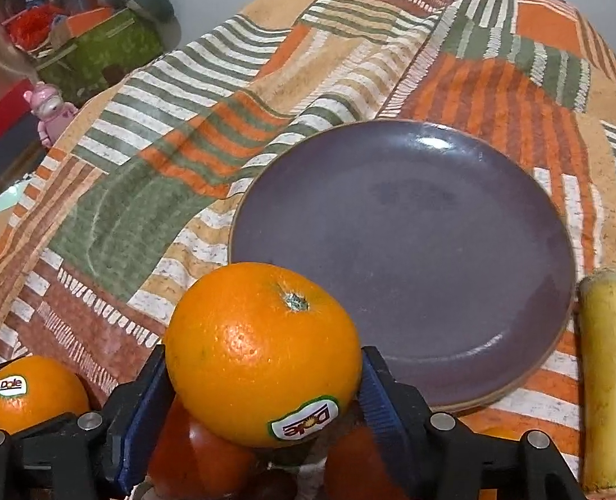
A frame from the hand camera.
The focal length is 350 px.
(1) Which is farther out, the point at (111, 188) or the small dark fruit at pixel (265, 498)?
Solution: Checking the point at (111, 188) against the small dark fruit at pixel (265, 498), the farther from the camera turns out to be the point at (111, 188).
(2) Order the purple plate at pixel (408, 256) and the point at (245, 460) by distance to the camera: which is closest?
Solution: Comparing how far the purple plate at pixel (408, 256) and the point at (245, 460) are from the camera, the nearer is the point at (245, 460).
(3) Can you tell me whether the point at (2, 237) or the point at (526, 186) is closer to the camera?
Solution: Looking at the point at (2, 237) and the point at (526, 186), what sits nearer the lens is the point at (526, 186).
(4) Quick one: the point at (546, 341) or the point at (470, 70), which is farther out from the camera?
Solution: Of the point at (470, 70) and the point at (546, 341), the more distant from the viewpoint is the point at (470, 70).
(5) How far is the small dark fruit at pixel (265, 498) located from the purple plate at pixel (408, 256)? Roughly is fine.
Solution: The distance from the small dark fruit at pixel (265, 498) to the purple plate at pixel (408, 256) is 14 cm.
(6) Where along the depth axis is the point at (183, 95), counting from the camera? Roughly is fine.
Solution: The distance between the lens and the point at (183, 95) is 33 cm.
